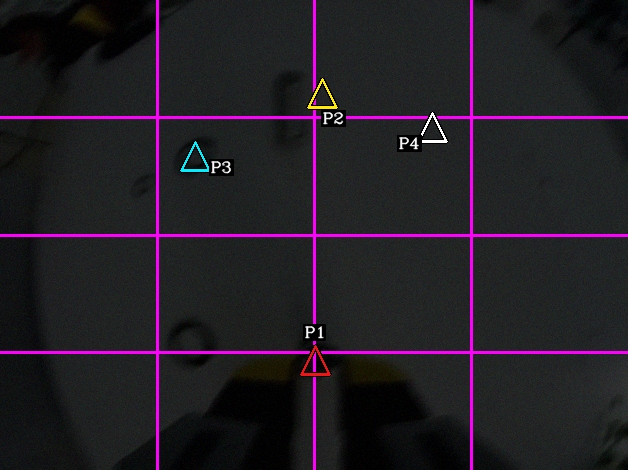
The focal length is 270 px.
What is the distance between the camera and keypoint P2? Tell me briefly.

Keypoint P2 has a depth from the camera of 231 mm.

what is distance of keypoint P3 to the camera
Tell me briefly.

From the lens, keypoint P3 is about 204 mm away.

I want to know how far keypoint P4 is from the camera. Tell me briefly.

From the viewpoint of this photo, keypoint P4 is 231 mm away.

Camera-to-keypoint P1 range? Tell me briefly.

Looking through the camera, keypoint P1 is about 123 mm away.

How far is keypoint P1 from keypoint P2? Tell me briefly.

The real-world distance between keypoint P1 and keypoint P2 is approximately 226 mm.

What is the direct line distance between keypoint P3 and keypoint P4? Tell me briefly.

The distance of keypoint P3 from keypoint P4 is about 221 mm.

